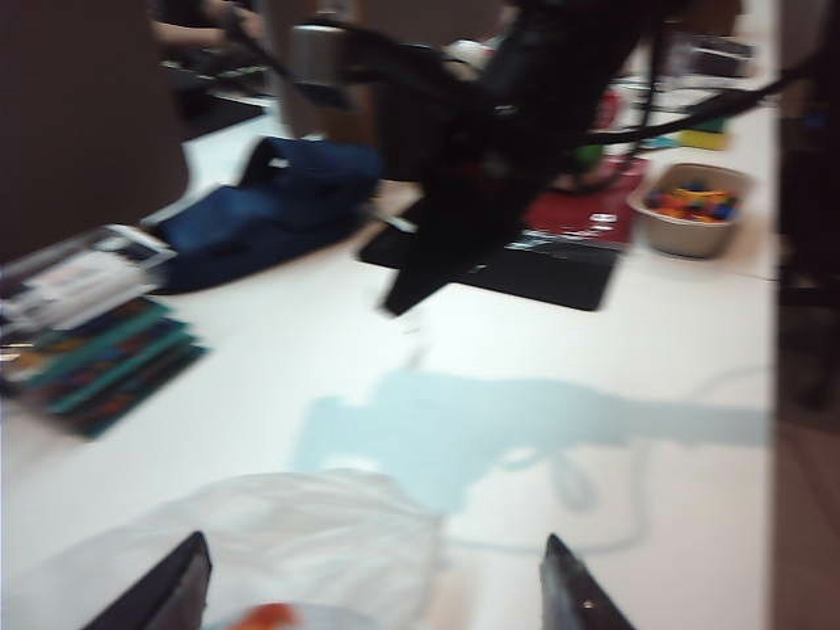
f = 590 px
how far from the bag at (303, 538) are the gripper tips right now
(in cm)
Looks like 32.2 centimeters.
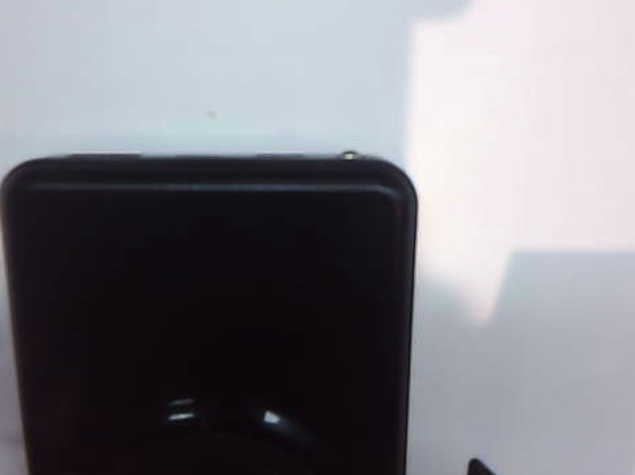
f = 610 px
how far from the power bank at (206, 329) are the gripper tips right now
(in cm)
Looks like 2.3 centimeters.
